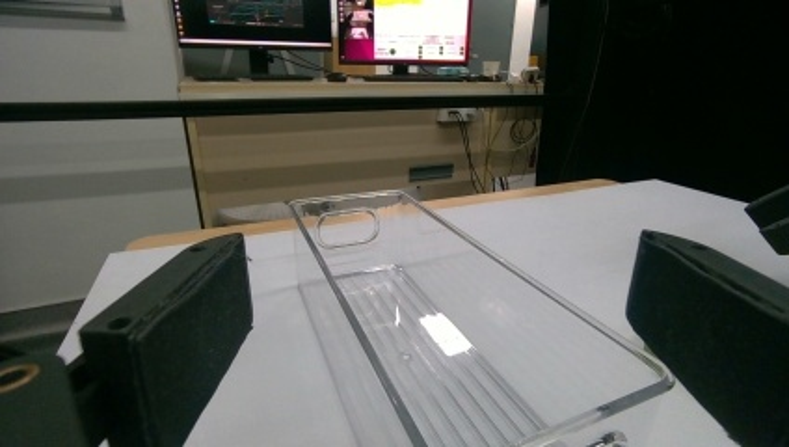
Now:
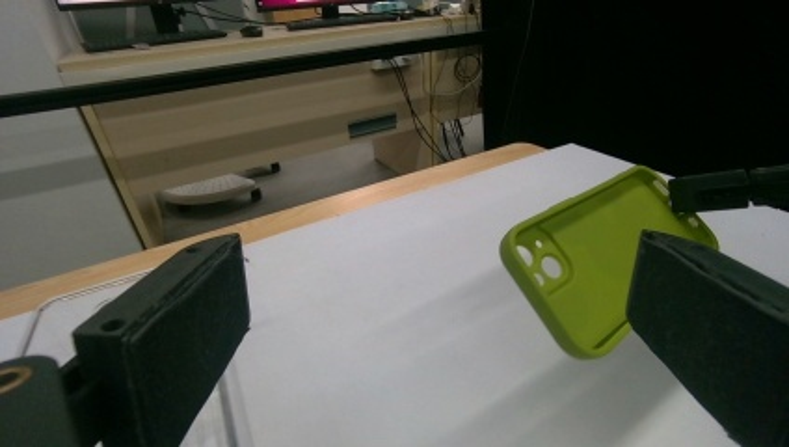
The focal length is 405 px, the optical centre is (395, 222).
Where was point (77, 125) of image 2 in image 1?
[181, 138]
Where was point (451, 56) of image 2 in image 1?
[510, 118]
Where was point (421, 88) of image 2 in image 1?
[479, 143]
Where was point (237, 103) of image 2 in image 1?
[316, 136]
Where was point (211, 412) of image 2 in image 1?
[408, 312]
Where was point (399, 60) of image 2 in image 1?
[464, 115]
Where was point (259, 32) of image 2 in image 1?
[343, 78]
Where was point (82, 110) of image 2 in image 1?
[187, 126]
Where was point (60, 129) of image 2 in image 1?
[166, 139]
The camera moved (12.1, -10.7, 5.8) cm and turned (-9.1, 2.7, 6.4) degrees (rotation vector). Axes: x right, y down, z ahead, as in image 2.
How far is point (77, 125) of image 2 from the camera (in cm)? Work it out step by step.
Match in image 1: (181, 138)
Lens distortion: small
With the camera's turn undone = (181, 138) rotated by (9.1, -2.7, -6.4) degrees = (133, 93)
Disparity in x = 133 - 77 = 56 px
Pixels from centre = 133 - 395 = -262 px
Depth = (focal length · move right - pixels from centre · move ahead) / disparity = (405 · 12.1 - (-262) · 5.8) / 56 = (4900.5 - (-1519.6)) / 56 = 6420.1 / 56 = 114.6 cm
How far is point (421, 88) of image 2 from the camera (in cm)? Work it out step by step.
Match in image 1: (479, 143)
Lens distortion: small
With the camera's turn undone = (479, 143) rotated by (9.1, -2.7, -6.4) degrees = (449, 66)
Disparity in x = 449 - 421 = 28 px
Pixels from centre = 449 - 395 = 54 px
Depth = (focal length · move right - pixels from centre · move ahead) / disparity = (405 · 12.1 - 54 · 5.8) / 28 = (4900.5 - 313.2) / 28 = 4587.3 / 28 = 163.8 cm
